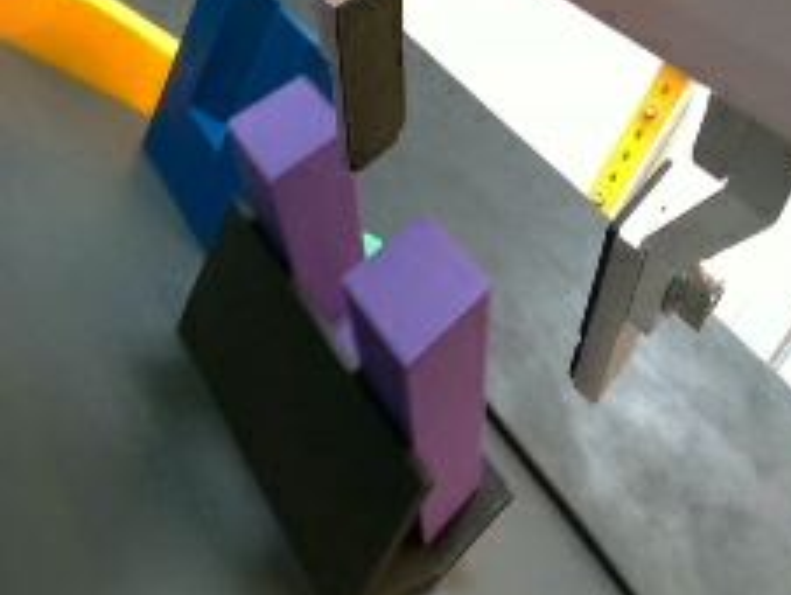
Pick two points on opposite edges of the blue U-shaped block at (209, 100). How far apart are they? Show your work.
Actual span ≈ 11.1 cm
Edge pixels: (156, 166), (286, 9)
Span in the image = √((286 - 156)² + (166 - 9)²) = 204 px
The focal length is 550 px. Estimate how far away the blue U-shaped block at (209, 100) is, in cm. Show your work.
Distance from the camera = focal length × actual span / span in the image = 550 × 11.1 / 204 = 29.9 cm
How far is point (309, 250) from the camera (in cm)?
19.9
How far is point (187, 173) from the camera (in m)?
0.30
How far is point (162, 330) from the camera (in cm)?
21.8
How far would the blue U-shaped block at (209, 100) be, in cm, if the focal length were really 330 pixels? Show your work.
Distance from the camera = focal length × actual span / span in the image = 330 × 11.1 / 204 = 18.0 cm
